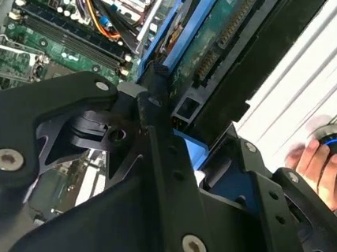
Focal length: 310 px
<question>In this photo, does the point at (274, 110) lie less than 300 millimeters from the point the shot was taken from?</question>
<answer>no</answer>
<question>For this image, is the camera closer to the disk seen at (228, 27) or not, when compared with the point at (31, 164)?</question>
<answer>no</answer>
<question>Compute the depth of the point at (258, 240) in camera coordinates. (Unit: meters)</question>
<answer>0.083 meters</answer>
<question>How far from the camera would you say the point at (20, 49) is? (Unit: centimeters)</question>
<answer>39.5 centimeters</answer>
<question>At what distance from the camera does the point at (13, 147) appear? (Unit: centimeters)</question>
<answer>7.1 centimeters</answer>
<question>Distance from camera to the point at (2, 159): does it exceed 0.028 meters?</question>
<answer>yes</answer>
